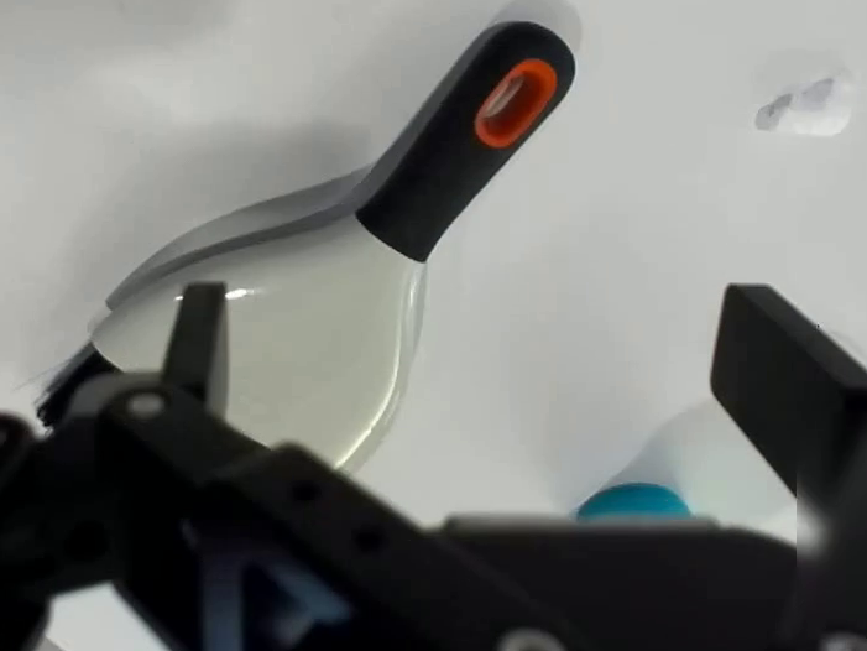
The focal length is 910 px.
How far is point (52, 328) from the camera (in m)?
0.421
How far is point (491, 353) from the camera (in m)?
0.433
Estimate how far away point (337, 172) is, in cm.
38.1
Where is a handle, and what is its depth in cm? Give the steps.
Position in the image: (503, 87)
Opposite edges: (376, 235), (551, 32)
Apparent size = sqrt((551 - 376)^2 + (235 - 32)^2) = 268 px
Real size ≈ 10.0 cm
Depth = focal length * real size / apparent size = 910 * 10.0 / 268 = 34.0 cm
